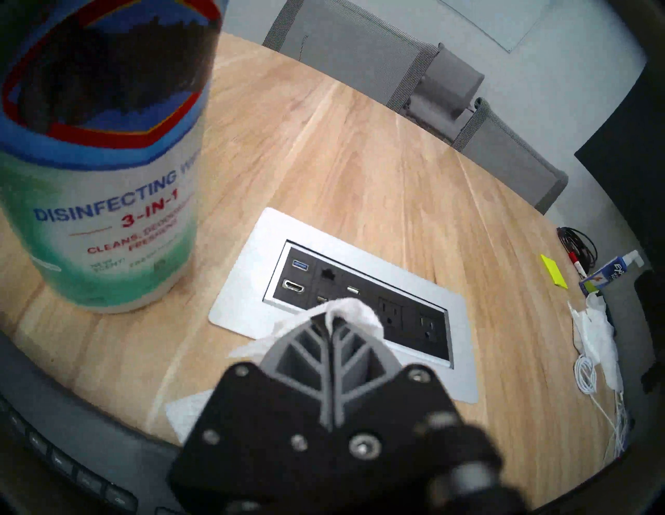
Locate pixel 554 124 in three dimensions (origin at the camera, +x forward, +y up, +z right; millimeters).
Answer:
(1825, 1120, 1993)

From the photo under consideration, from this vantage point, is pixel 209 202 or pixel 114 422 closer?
pixel 114 422

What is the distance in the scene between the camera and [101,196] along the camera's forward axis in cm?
7.2

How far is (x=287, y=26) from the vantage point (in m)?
0.645

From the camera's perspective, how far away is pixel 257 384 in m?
0.064

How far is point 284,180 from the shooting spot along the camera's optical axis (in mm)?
274

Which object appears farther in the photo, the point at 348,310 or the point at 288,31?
the point at 288,31

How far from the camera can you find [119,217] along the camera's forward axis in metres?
0.084

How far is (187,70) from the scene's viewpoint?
0.069 m

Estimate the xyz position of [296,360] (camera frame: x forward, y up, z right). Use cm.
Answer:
(8.2, -3.6, -1.1)

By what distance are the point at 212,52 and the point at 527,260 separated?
579 millimetres

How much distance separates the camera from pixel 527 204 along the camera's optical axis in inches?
28.13

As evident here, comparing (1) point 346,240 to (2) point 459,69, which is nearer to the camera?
(1) point 346,240

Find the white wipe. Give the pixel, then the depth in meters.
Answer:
(354,309), 0.120 meters

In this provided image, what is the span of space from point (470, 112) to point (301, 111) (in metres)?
2.031

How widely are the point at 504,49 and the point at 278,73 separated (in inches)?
86.84

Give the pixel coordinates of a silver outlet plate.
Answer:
(338, 298)

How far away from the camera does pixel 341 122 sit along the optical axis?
42.5 cm

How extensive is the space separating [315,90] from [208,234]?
1.313 feet
